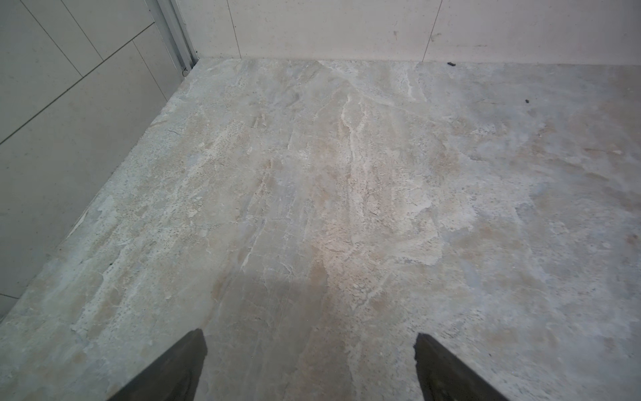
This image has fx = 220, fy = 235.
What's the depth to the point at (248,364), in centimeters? about 13.6cm
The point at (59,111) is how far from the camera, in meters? about 0.221m
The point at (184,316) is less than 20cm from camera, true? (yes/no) yes
